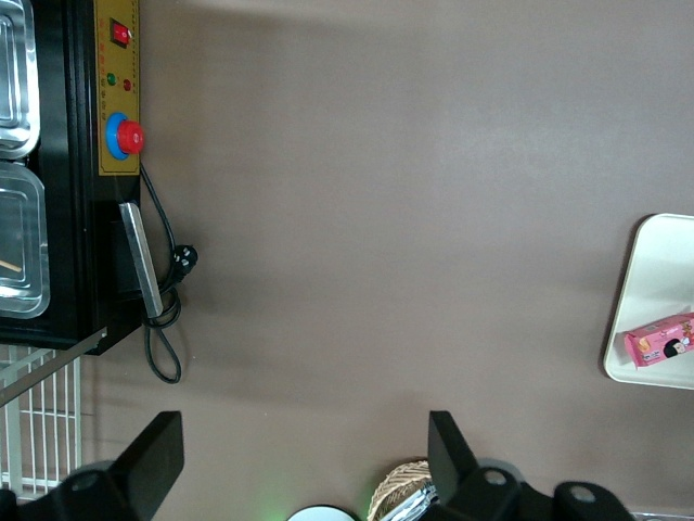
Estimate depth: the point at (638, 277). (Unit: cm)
59.9 cm, roughly.
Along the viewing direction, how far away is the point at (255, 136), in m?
0.578 m or so.
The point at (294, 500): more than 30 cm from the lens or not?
Yes
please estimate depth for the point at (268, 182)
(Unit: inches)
I'd estimate 23.3 in.
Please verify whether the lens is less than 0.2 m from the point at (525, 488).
Yes
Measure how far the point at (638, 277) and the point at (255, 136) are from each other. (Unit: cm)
Best guess: 57.8 cm.
